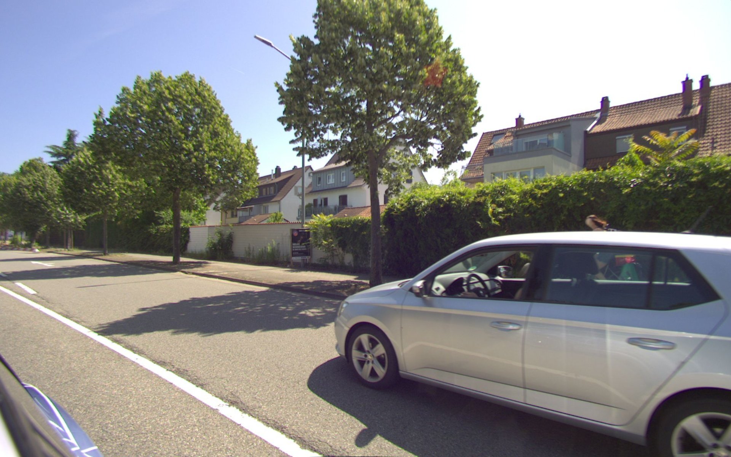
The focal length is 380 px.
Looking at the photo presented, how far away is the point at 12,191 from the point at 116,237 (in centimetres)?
2488

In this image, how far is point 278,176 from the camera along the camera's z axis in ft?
191

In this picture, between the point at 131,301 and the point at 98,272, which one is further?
the point at 98,272

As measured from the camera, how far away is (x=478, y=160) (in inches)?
1431

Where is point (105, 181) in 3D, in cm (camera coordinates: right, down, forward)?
(-1620, -281, 2419)

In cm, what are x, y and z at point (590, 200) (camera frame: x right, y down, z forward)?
(499, -57, 824)

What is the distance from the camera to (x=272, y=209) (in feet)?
170

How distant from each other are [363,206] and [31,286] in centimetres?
2699

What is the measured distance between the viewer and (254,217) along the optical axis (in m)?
53.8

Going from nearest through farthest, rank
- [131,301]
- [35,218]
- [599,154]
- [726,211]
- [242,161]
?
[726,211] → [131,301] → [242,161] → [599,154] → [35,218]

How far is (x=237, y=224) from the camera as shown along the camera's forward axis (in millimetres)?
60857

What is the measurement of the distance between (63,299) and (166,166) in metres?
8.66

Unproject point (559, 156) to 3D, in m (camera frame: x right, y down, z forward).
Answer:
(13.72, -4.70, 26.06)

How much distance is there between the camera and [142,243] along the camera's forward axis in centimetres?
3065

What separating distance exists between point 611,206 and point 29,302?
45.9ft

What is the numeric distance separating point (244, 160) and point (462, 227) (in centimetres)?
1040

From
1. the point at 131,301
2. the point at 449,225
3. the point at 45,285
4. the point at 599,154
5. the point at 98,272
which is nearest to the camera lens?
the point at 131,301

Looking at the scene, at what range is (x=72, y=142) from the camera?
207 ft

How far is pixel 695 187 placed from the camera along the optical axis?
7104 mm

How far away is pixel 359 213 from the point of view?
37462 mm

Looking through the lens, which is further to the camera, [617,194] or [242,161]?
[242,161]

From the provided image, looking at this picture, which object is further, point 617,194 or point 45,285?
point 45,285

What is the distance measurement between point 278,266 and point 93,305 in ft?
27.7
